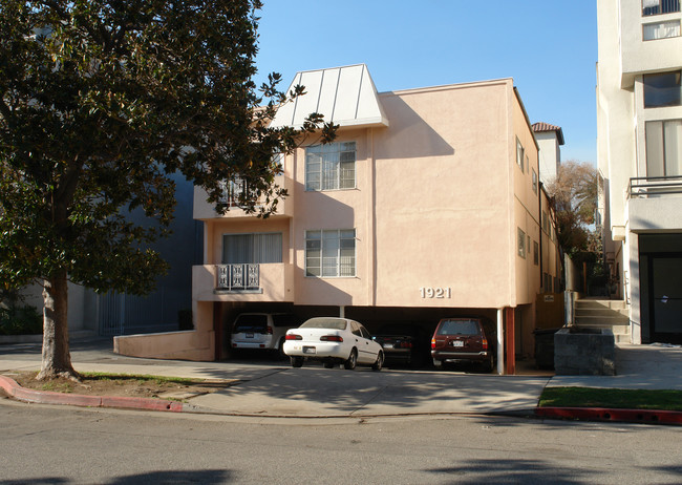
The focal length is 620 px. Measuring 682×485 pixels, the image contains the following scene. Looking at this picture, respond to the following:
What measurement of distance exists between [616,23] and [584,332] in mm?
16170

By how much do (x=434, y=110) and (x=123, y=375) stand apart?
44.0ft

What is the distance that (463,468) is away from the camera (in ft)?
21.3

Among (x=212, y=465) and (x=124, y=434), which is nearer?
(x=212, y=465)

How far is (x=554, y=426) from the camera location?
8.89m

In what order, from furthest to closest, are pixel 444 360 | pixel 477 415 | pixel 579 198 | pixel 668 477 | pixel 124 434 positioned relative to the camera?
pixel 579 198 > pixel 444 360 > pixel 477 415 > pixel 124 434 > pixel 668 477

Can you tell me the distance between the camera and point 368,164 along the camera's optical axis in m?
21.8

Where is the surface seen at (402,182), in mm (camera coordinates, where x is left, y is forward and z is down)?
(-2130, 21547, -2094)

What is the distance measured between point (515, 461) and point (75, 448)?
16.8 feet

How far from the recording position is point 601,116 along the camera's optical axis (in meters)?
33.0

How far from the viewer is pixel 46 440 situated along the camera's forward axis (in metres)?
7.82

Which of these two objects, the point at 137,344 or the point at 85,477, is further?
the point at 137,344

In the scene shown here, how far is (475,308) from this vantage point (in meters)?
22.0

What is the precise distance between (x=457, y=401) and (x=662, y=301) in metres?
12.8

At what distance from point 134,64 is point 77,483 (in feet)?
24.7

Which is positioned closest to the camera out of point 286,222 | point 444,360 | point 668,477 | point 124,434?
point 668,477

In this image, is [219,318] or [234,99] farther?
[219,318]

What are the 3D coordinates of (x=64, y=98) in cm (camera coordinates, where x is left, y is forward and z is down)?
(487, 1095, -254)

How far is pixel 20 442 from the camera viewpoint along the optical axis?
25.2 ft

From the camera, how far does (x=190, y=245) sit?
3002 cm

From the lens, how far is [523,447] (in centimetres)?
753

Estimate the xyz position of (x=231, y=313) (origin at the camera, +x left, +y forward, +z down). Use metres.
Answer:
(4.44, 25.14, 2.87)

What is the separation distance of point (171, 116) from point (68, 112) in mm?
1974
